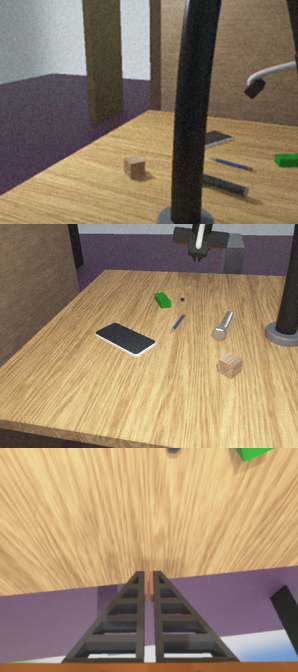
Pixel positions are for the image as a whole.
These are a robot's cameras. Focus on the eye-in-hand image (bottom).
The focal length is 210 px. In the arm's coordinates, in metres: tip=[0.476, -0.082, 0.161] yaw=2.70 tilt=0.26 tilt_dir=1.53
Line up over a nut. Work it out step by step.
Nut: at (174, 448)
Where the gripper would land: (133, 456)
Offset right in the picture ≈ 0.039 m
Offset up in the picture ≈ 0.006 m
Picture right, in the arm's axes = (cos(yaw), sin(yaw)) = (cos(2.70), sin(2.70)) = (-0.904, 0.427)
Picture up, in the arm's axes = (-sin(yaw), cos(yaw)) = (-0.427, -0.904)
Move = offset right × picture right + offset up × picture up = 0.039 × (-0.904, 0.427) + 0.006 × (-0.427, -0.904) = (-0.038, 0.011) m
Target = tip + move = (0.476, -0.082) + (-0.038, 0.011) = (0.438, -0.071) m
Distance to move = √((-0.038)² + 0.011²) = 0.040 m
Lined up before the move (within 0.02 m)? 0.040 ≥ 0.02, so no
